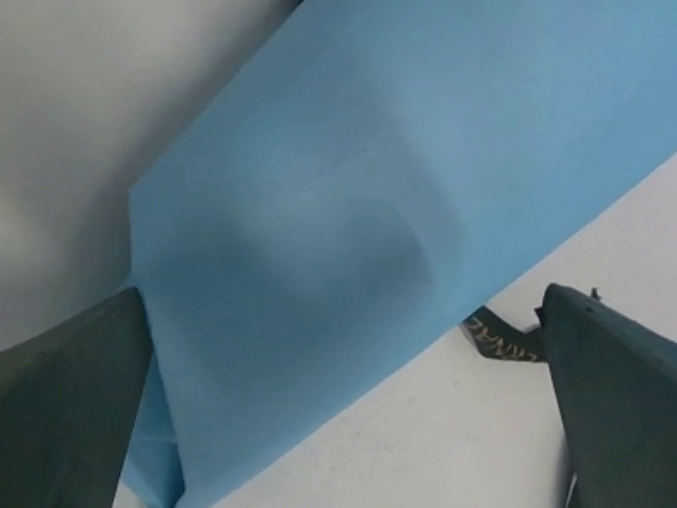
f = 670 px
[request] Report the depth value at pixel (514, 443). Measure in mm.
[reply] 305 millimetres.
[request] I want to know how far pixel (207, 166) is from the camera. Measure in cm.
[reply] 15.3 centimetres.
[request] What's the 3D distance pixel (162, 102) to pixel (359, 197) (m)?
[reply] 0.065 metres.
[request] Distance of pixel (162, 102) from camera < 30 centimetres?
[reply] Yep.
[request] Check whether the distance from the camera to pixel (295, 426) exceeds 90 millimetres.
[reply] Yep.
